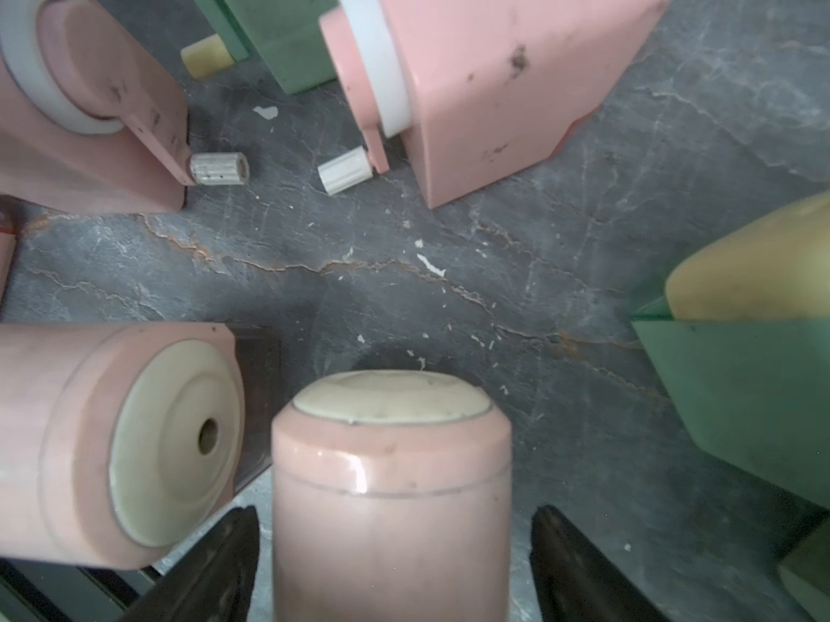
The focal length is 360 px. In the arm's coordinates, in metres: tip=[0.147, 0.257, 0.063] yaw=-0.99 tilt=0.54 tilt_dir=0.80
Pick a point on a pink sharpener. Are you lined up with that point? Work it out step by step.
Pink sharpener: at (391, 461)
Where the gripper would land: (395, 525)
Offset right in the picture: about 0.003 m
Offset up in the picture: about 0.025 m
Picture right, in the arm's axes = (cos(yaw), sin(yaw)) = (cos(-0.99), sin(-0.99)) = (0.549, -0.836)
Picture up, in the arm's axes = (-sin(yaw), cos(yaw)) = (0.836, 0.549)
Move = offset right * picture right + offset up * picture up = 0.003 * (0.549, -0.836) + 0.025 * (0.836, 0.549) = (0.023, 0.011) m
Target = tip + move = (0.147, 0.257) + (0.023, 0.011) = (0.170, 0.268) m
Distance to move = sqrt(0.023^2 + 0.011^2) = 0.025 m
Lined up (within 0.02 m)? 0.025 >= 0.02, so no
